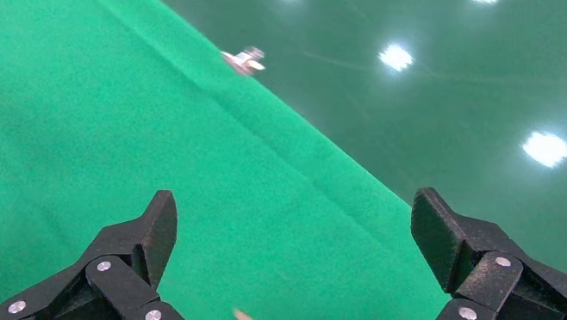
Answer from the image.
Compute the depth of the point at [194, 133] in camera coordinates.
I'd say 634 millimeters.
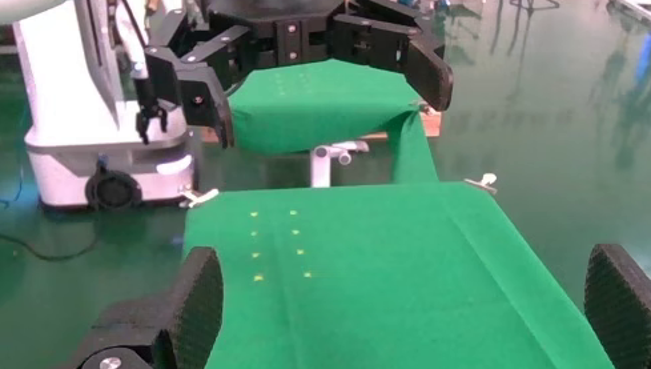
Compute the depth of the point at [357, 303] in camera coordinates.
I'd say 863 millimeters.
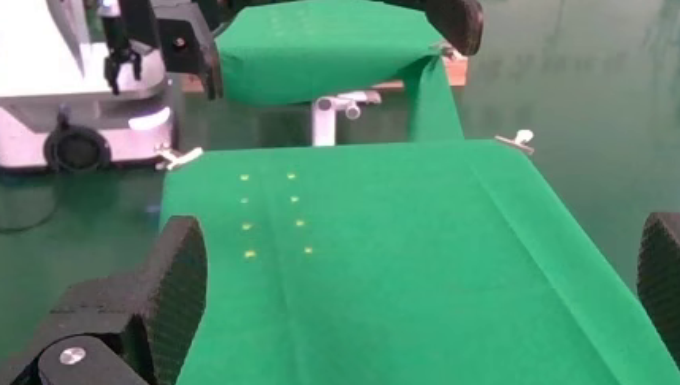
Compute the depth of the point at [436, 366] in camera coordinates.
I'd say 754 millimeters.
